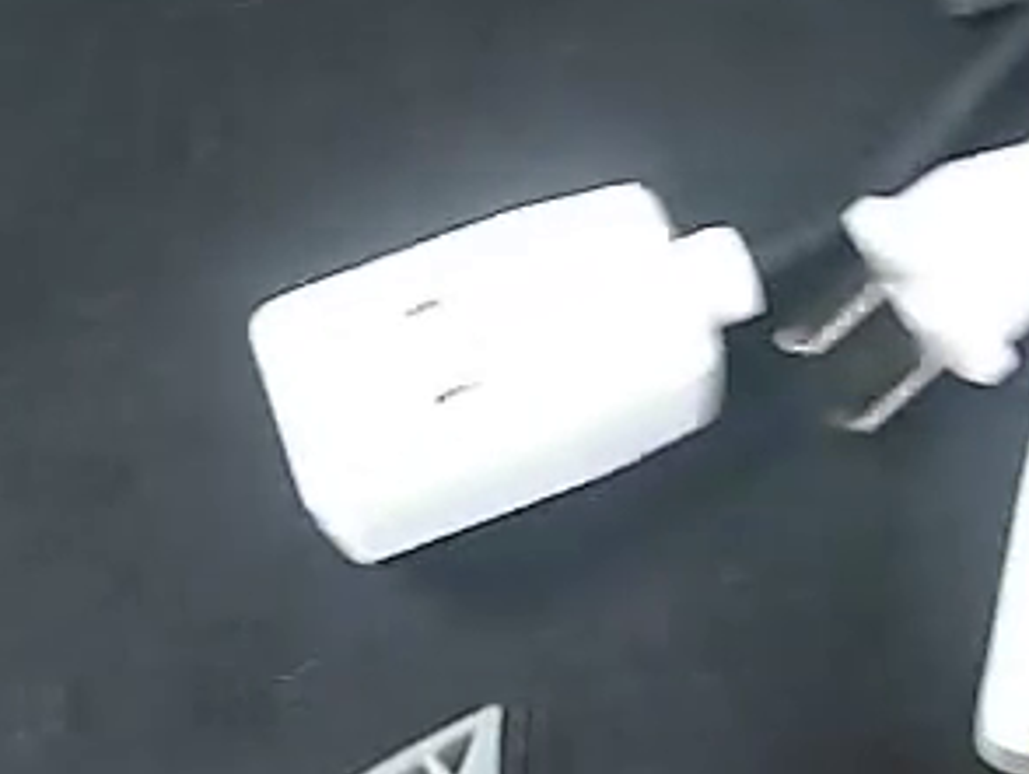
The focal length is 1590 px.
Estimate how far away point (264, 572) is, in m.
0.192
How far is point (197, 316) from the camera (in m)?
0.203
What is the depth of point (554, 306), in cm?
17.4
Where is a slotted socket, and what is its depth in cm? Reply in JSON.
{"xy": [505, 362], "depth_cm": 17.4}
